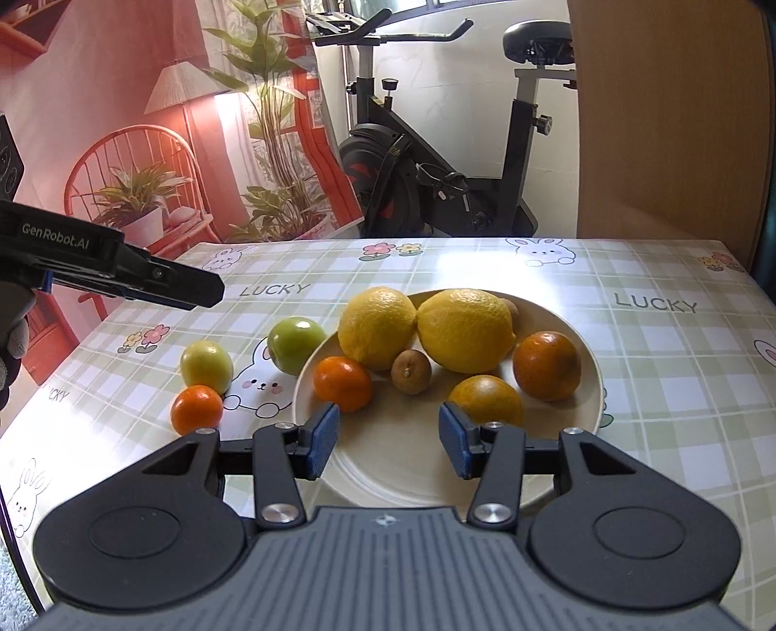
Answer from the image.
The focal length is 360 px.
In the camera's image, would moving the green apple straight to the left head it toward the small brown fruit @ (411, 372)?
No.
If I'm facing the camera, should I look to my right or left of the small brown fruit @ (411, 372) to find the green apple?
Right.
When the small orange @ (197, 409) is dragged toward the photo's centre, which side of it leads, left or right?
Right.
